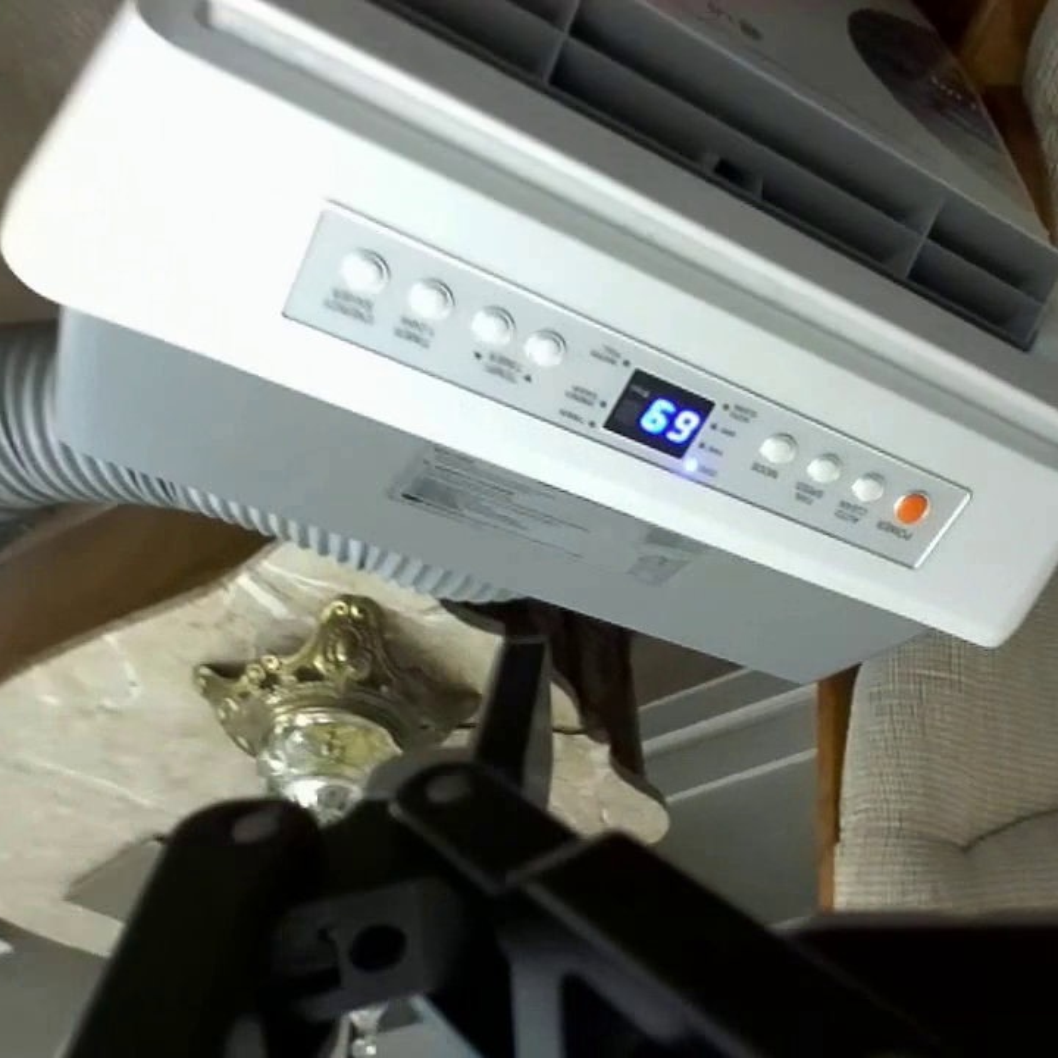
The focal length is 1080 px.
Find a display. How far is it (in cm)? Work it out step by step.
Position in the image: (657, 416)
Edges: (620, 398), (697, 431)
Apparent span = sqrt((697 - 620)^2 + (431 - 398)^2) = 84 px
True span ≈ 3.7 cm
Distance = focal length * true span / apparent span = 1080 * 3.7 / 84 = 47.6 cm
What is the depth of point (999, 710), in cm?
91.6
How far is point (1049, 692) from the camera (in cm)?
93.0
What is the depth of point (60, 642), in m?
0.891
